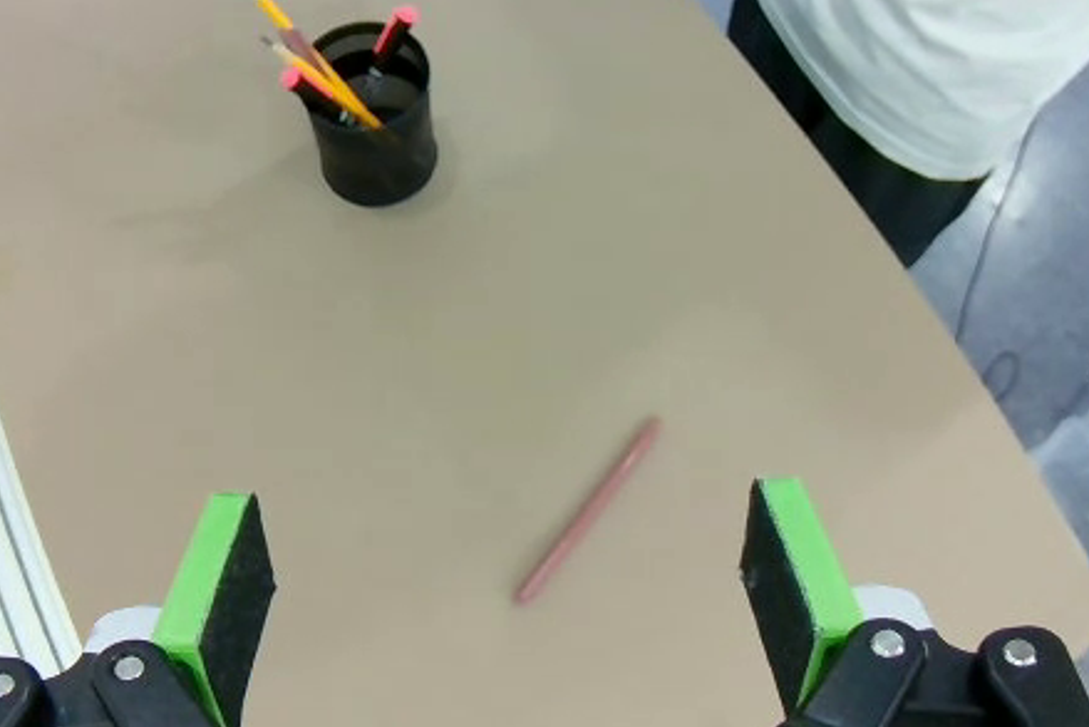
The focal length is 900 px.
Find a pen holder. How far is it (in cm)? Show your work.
Position in the image: (373, 167)
Edge pixels: (361, 23), (377, 203)
Apparent size = sqrt((377 - 361)**2 + (203 - 23)**2) = 181 px
Physical size ~ 12.0 cm
Distance = focal length * physical size / apparent size = 900 * 12.0 / 181 = 59.7 cm
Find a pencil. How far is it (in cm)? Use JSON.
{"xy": [648, 430], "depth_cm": 54.2}
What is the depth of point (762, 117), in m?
0.64
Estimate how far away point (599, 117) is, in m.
0.64
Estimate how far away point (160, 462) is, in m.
0.53
